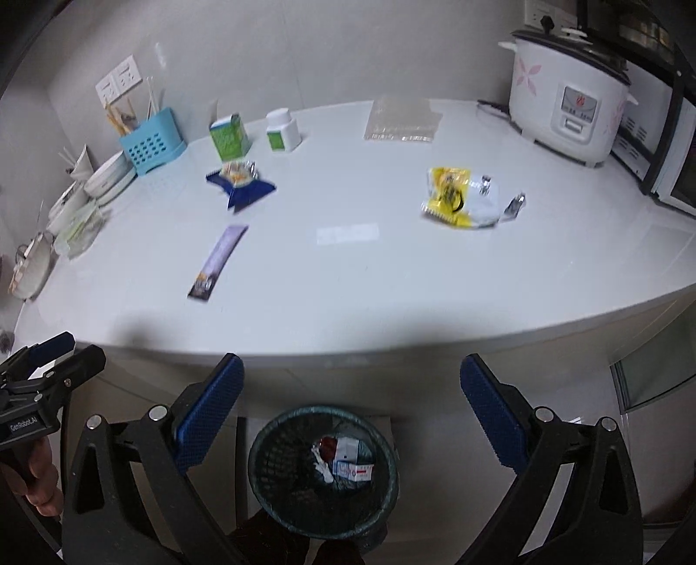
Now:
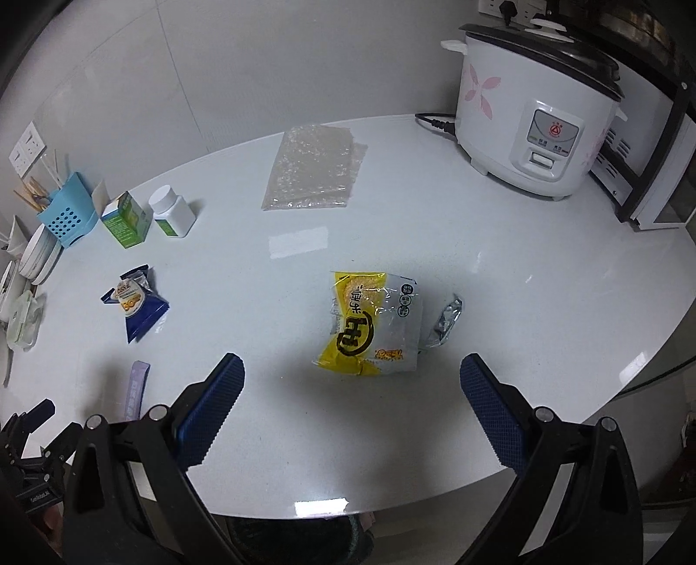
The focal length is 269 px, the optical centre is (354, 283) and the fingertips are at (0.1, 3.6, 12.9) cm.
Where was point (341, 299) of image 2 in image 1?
[437, 182]
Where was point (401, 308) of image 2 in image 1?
[482, 190]
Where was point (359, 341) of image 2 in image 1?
[454, 204]
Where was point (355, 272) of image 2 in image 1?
[447, 168]
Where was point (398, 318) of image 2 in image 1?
[480, 196]
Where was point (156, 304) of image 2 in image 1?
[263, 185]
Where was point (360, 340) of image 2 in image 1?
[455, 204]
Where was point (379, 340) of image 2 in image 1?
[468, 205]
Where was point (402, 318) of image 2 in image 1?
[483, 196]
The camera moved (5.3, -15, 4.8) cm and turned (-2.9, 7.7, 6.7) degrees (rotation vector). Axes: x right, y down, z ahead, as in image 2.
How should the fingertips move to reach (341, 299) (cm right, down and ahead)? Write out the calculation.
In image 1: (437, 182)
Lens distortion: too large to triangulate
Estimated depth ≈ 23.1 cm
Right of the camera = (x - centre x) * depth / focal length = (341 - 354) * 23.1 / 269 = -1.1 cm
Down from the camera = (y - centre y) * depth / focal length = (299 - 283) * 23.1 / 269 = 1.4 cm
From the fingertips = (right, down, depth) - fingertips = (-1.1, 1.4, 23.1) - (0.1, 3.6, 12.9) = (-1.2, -2.2, 10.2) cm
If I closed now, would that point be between the fingertips? no
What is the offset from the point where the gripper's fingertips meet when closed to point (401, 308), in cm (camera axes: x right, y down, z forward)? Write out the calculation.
In image 1: (482, 190)
Lens distortion: too large to triangulate
Estimated depth ≈ 21.8 cm
Right of the camera = (x - centre x) * depth / focal length = (401 - 354) * 21.8 / 269 = 3.8 cm
Down from the camera = (y - centre y) * depth / focal length = (308 - 283) * 21.8 / 269 = 2.0 cm
From the fingertips = (right, down, depth) - fingertips = (3.8, 2.0, 21.8) - (0.1, 3.6, 12.9) = (3.7, -1.6, 8.9) cm
If I closed now, would that point be between the fingertips? no
